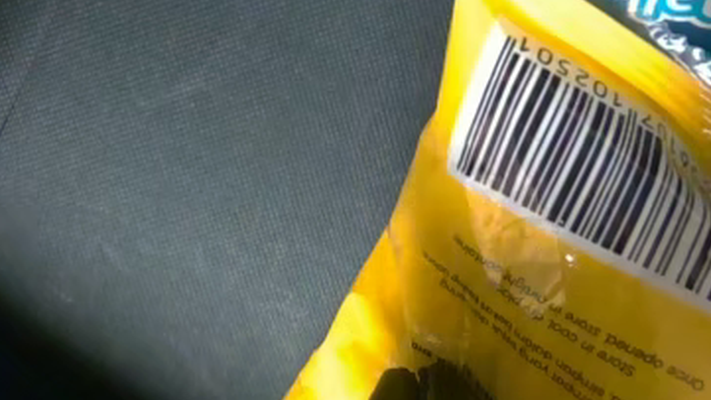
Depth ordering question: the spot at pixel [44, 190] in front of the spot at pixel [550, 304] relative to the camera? no
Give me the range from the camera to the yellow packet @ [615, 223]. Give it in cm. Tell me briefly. Somewhere near 8.0cm.
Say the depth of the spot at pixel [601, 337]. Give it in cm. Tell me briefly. Close to 8.2cm.
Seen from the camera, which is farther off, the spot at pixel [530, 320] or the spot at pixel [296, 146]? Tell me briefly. The spot at pixel [296, 146], I'd say.
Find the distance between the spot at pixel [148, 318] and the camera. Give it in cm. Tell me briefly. Depth: 13.2cm.
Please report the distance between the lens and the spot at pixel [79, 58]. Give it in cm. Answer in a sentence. It's about 12.3cm away.
